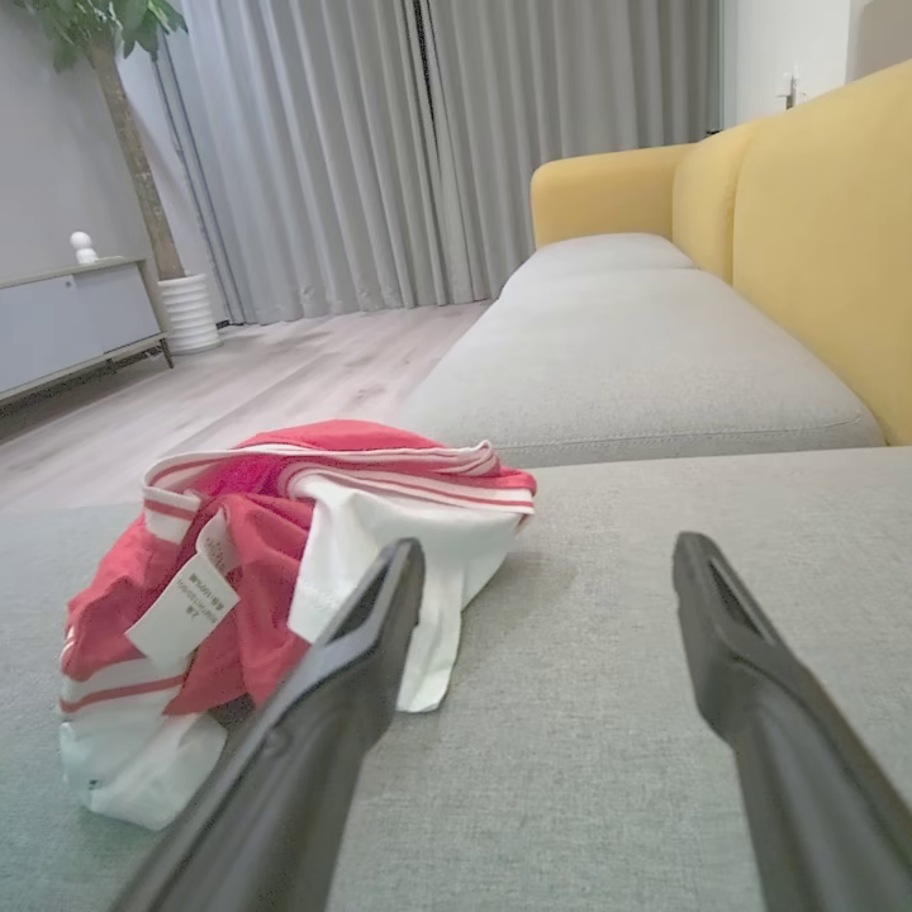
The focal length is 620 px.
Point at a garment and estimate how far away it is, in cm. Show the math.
Location: (283, 508)
Edges: (63, 685), (532, 482)
Size in pixels = sqrt((532 - 63)^2 + (685 - 482)^2) = 511 px
Actual size: about 20.7 cm
Distance = focal length * actual size / size in pixels = 620 * 20.7 / 511 = 25.1 cm
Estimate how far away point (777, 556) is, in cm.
33.4
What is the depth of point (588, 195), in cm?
263.8
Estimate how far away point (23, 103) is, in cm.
251.8
